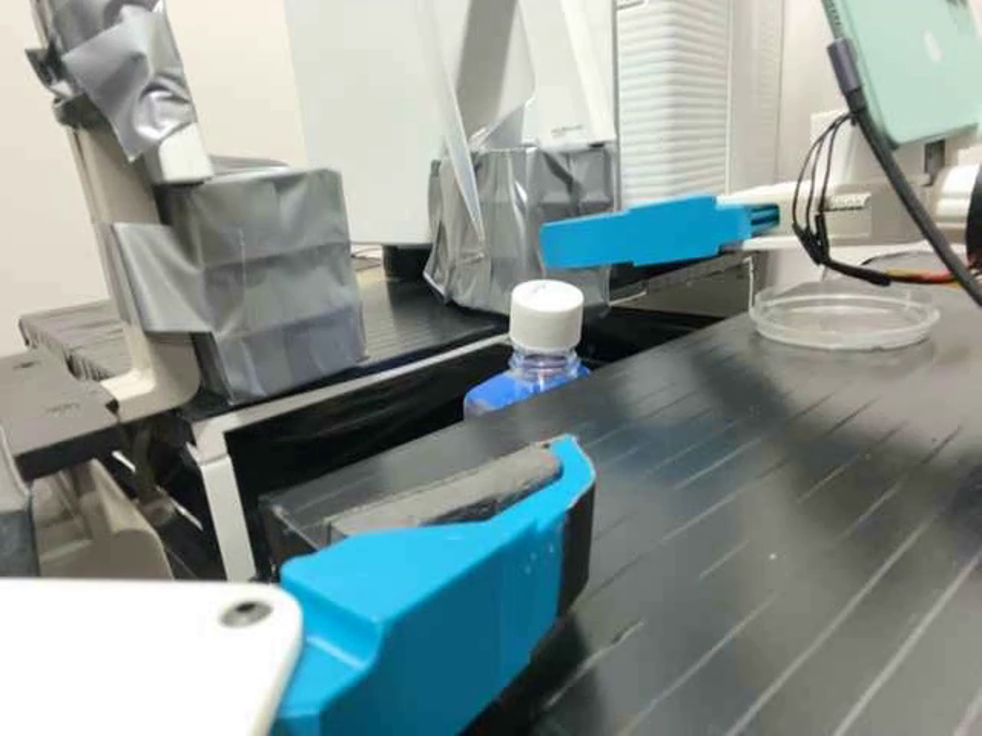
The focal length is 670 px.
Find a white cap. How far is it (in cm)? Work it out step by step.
Pixel: (547, 307)
Endpoints: (510, 317), (582, 317)
Size in pixels = 582 - 510 = 72 px
Physical size ~ 3.8 cm
Depth = focal length * physical size / size in pixels = 670 * 3.8 / 72 = 35.4 cm
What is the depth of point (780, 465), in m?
0.24
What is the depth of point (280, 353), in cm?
35.5
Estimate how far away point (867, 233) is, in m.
0.30
